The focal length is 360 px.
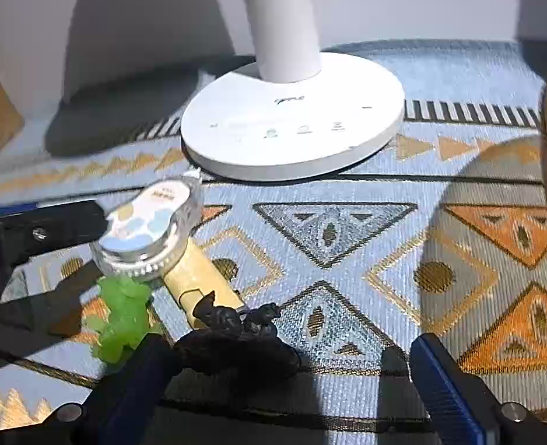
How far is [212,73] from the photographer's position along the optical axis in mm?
328

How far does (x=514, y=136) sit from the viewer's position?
0.648ft

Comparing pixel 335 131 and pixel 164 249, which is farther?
pixel 335 131

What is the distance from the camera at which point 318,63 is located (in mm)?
250

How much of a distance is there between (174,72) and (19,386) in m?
0.316

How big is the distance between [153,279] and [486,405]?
0.141 meters

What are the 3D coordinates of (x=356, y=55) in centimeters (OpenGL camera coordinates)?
(7.3, 15.1, -29.3)

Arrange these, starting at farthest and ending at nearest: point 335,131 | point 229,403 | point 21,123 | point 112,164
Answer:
1. point 21,123
2. point 112,164
3. point 335,131
4. point 229,403

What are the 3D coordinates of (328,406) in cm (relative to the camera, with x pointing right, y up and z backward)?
(2.0, -6.7, -11.8)

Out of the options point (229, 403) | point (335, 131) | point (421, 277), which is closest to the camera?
point (229, 403)

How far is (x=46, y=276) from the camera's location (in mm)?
194

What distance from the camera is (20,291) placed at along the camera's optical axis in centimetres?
18.9

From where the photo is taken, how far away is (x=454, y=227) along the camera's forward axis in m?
0.160

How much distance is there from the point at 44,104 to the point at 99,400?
1.515ft

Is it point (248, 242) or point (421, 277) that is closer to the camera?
point (421, 277)

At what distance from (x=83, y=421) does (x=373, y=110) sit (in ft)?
0.694

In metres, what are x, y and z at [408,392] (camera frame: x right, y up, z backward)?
(0.049, -0.062, -0.115)

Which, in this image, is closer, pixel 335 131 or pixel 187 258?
pixel 187 258

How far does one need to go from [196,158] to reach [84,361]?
13.6 cm

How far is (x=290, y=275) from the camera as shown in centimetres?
16.1

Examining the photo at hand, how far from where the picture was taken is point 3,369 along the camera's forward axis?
0.495ft

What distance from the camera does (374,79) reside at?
0.236m

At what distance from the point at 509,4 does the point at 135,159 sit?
34.6cm
